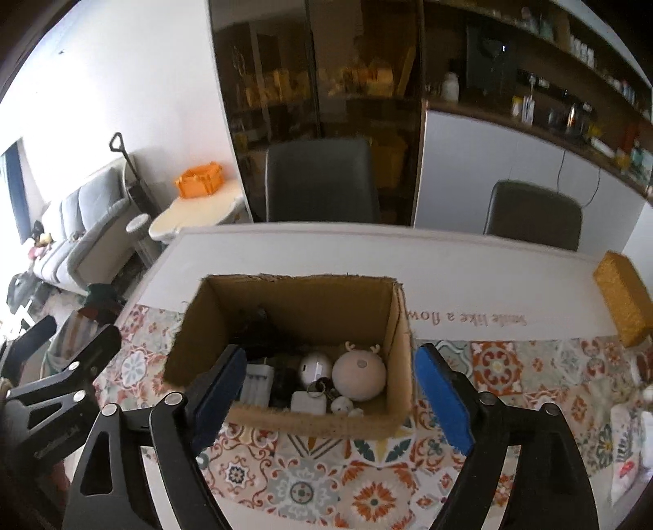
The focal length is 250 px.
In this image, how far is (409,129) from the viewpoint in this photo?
2.954ft

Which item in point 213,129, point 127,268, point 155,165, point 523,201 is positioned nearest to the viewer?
point 523,201

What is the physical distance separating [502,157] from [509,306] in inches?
27.55

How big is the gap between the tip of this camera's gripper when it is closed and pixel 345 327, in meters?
0.198

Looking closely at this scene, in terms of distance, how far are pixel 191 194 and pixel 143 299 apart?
1150 millimetres

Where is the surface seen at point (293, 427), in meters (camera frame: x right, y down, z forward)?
(-0.037, 0.148, 0.222)

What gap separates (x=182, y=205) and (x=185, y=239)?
3.092 feet

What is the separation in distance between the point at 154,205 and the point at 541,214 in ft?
7.221

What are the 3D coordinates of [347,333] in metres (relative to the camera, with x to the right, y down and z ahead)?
(0.023, 0.071, 0.335)

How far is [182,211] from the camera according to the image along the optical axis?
126.8 centimetres

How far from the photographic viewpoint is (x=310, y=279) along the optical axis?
27.2 cm

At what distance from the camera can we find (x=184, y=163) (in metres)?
1.426

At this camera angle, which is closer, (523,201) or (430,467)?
(430,467)

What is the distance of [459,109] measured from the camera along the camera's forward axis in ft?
2.144

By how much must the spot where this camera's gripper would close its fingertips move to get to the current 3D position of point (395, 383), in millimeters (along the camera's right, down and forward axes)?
(69, 73, 119)

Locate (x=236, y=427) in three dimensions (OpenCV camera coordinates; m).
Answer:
(-0.131, 0.206, 0.292)

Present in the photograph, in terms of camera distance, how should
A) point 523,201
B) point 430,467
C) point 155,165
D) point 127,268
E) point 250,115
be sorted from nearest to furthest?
point 430,467 < point 523,201 < point 250,115 < point 155,165 < point 127,268

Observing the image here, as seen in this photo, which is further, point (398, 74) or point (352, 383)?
point (398, 74)

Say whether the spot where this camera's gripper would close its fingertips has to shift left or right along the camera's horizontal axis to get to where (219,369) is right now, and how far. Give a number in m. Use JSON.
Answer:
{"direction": "left", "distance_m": 0.046}

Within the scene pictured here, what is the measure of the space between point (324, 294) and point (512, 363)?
1.083ft

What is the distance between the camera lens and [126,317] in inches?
17.27

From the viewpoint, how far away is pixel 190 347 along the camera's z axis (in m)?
0.244

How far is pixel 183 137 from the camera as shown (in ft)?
4.208

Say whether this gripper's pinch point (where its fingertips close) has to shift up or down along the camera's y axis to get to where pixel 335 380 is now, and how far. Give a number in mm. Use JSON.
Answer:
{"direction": "down", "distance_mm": 89}

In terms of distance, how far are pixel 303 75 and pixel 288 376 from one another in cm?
107.5

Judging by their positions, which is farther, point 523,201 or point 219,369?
point 523,201

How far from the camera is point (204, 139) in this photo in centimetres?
129.4
